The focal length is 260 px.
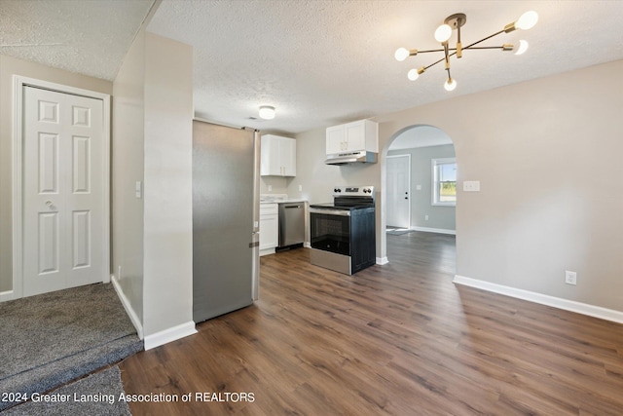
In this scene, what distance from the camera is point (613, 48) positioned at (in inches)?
83.2

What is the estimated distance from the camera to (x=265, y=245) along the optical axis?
462 centimetres

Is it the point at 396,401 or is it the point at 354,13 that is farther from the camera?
the point at 354,13

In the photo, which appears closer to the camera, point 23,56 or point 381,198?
point 23,56

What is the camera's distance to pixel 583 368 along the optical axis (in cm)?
171

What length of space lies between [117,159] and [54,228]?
3.17 feet

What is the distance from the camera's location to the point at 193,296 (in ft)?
7.18

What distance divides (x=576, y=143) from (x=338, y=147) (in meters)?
2.72

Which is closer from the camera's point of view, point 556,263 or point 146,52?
point 146,52

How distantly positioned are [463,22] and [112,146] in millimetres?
3518

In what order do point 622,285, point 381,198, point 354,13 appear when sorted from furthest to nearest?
point 381,198
point 622,285
point 354,13

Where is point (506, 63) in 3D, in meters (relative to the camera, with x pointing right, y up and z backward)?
(1.79, 1.32, -2.38)

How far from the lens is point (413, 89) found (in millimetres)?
2982

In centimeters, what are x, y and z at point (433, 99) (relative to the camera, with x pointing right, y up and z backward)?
(157, 139, -335)

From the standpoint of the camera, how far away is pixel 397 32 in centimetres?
192

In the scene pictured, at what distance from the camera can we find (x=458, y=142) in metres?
3.25

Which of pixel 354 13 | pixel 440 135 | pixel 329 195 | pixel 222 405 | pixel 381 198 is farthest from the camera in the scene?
pixel 440 135

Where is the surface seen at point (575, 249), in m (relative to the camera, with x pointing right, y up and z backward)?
(2.57, -0.41, -2.54)

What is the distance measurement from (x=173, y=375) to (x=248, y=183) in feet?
5.20

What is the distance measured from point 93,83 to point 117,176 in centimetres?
112

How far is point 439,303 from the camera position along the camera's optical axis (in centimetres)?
270

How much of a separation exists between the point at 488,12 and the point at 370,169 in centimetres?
260

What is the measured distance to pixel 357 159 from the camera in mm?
3895
